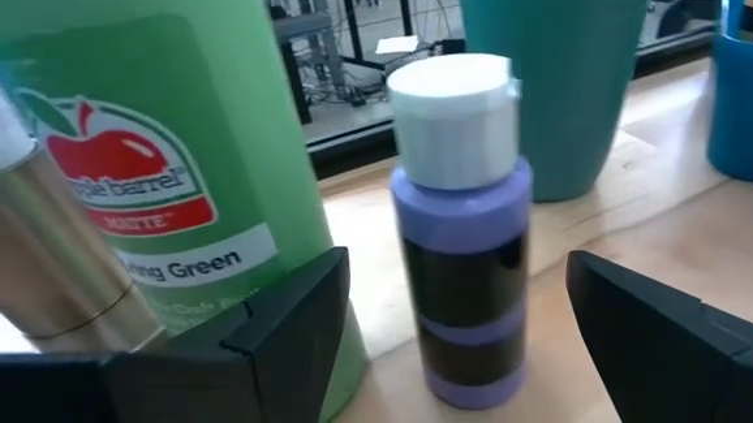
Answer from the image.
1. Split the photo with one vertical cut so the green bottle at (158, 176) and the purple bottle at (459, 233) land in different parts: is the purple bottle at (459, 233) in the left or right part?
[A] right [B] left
A
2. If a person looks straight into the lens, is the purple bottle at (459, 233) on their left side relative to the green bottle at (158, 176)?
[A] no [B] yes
B
